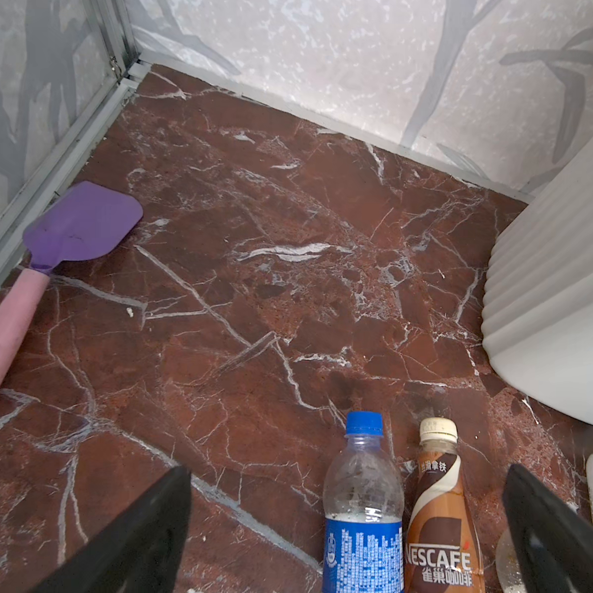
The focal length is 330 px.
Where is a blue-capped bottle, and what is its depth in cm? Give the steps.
Location: (363, 496)
Endpoints: (323, 502), (403, 503)
Size in the image = sqrt((403 - 323)^2 + (503 - 502)^2) = 80 px
True size ≈ 5.8 cm
Depth = focal length * true size / size in the image = 330 * 5.8 / 80 = 23.9 cm
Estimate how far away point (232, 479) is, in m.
0.27
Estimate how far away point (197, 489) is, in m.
0.26
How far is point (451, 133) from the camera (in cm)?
46.9
